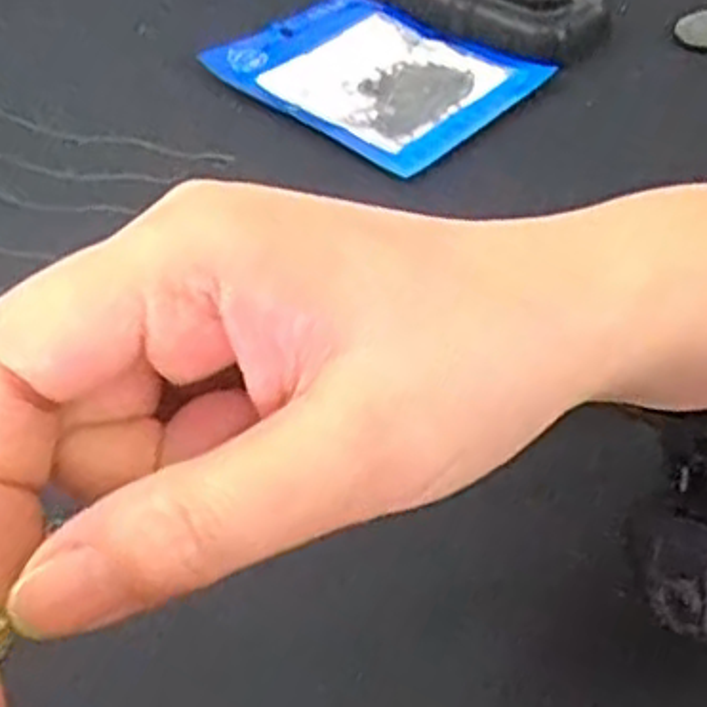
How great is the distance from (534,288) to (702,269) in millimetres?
43

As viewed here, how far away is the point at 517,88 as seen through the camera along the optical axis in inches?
18.32

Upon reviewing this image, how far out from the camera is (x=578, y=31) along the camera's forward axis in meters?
0.478

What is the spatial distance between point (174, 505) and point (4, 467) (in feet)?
0.094

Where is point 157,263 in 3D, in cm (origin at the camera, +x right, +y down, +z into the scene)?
(-3.2, -1.5, 17.7)

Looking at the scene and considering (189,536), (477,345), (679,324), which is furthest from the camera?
(679,324)

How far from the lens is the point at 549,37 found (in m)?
0.477

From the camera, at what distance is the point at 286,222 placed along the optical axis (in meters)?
0.184

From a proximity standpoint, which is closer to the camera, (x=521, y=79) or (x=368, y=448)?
(x=368, y=448)

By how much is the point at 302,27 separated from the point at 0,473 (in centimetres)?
39.3

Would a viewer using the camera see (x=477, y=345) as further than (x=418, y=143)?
No

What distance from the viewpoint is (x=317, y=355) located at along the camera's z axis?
18.3cm

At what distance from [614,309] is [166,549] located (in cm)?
9.6

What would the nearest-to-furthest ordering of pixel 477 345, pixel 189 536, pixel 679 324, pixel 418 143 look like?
pixel 189 536, pixel 477 345, pixel 679 324, pixel 418 143

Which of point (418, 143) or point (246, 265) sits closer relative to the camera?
point (246, 265)

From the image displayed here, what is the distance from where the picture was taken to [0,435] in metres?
0.174

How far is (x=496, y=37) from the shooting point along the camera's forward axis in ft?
1.607

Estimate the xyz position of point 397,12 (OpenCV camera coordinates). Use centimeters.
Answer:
(2.2, -17.0, 52.6)

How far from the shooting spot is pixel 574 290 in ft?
0.654

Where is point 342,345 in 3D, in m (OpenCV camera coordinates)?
(-0.002, -0.001, 0.182)

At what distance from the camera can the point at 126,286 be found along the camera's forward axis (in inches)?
6.95

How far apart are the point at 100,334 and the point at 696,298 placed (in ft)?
0.384

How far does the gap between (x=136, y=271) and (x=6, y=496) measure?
0.041 meters
